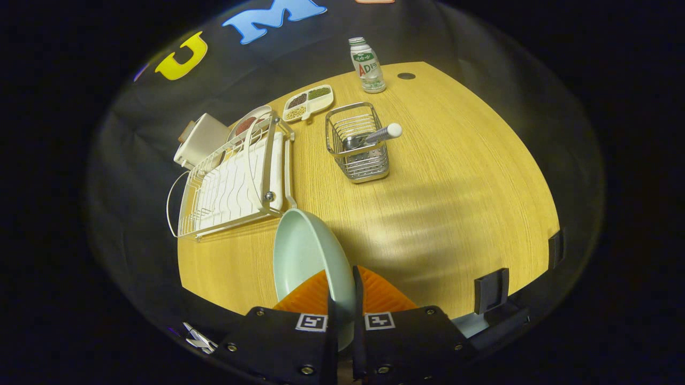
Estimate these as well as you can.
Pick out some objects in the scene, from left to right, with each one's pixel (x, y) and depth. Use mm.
- white dish rack: [230, 187]; 378 mm
- white divided plate: [314, 106]; 406 mm
- grey handled utensil: [394, 130]; 135 mm

